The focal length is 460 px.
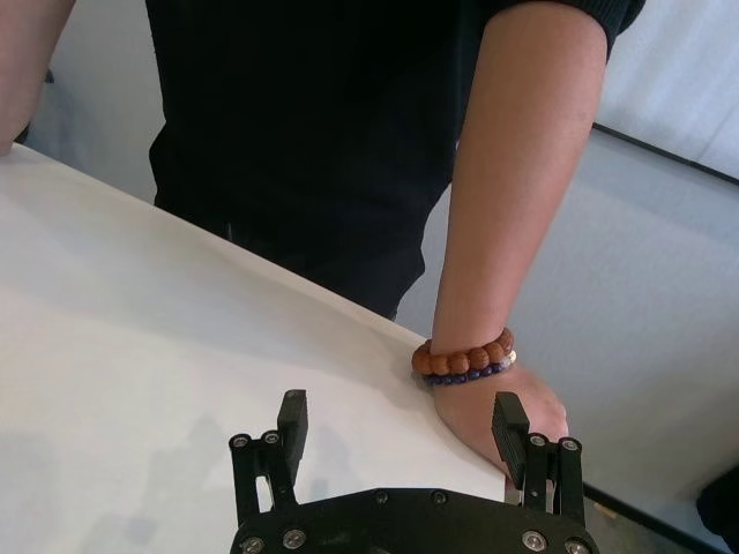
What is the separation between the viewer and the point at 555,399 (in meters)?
0.33

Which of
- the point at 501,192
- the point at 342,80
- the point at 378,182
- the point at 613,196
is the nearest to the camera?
the point at 501,192

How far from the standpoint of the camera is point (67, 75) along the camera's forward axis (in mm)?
1471

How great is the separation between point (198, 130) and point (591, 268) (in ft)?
3.50

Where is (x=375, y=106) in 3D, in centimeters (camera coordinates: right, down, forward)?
(0.5, -14.2, 37.2)

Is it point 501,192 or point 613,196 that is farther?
point 613,196

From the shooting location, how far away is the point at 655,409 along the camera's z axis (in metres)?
1.27

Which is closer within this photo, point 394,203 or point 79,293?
point 79,293

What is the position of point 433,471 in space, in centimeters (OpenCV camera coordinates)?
(3.9, 11.6, 27.4)

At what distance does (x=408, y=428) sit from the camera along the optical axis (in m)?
0.30

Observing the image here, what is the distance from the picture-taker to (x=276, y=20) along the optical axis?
0.35 meters

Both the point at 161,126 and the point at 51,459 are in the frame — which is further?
the point at 161,126

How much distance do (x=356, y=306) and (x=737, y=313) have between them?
116.4cm

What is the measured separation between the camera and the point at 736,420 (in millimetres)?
1210

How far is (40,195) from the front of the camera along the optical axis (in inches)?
15.74

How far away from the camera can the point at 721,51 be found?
3.072 feet

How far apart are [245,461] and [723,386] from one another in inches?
56.88

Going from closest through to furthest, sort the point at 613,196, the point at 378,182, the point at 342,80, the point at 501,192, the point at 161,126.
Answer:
1. the point at 501,192
2. the point at 342,80
3. the point at 378,182
4. the point at 613,196
5. the point at 161,126

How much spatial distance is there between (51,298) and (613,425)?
145.2 cm

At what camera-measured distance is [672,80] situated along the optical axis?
980 mm

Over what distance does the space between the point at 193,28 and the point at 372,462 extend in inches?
14.42

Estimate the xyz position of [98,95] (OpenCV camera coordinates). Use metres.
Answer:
(-0.878, -0.599, 1.462)

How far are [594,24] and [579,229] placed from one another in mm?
991
